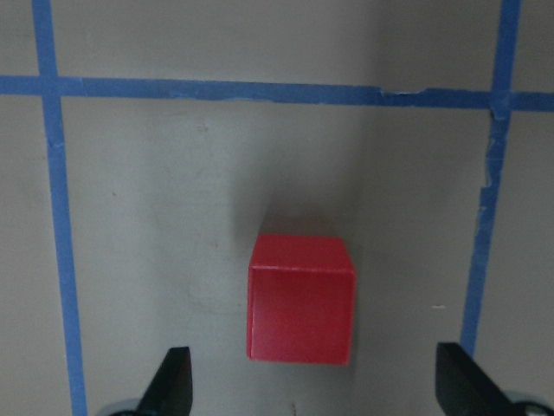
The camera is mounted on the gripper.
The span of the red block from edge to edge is 47 millimetres.
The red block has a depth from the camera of 179 millimetres.
